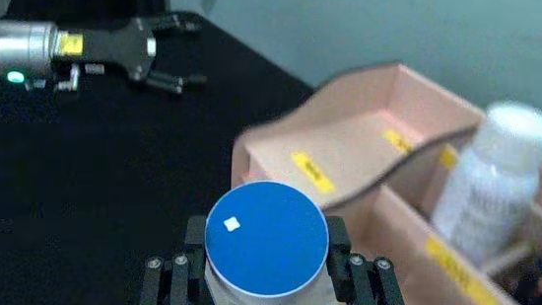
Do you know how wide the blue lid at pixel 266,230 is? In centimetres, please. 4.5 cm.
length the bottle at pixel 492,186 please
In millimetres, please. 97 mm.
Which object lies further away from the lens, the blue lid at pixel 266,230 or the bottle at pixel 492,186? The bottle.
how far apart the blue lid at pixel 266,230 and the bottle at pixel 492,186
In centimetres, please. 14.8 cm.
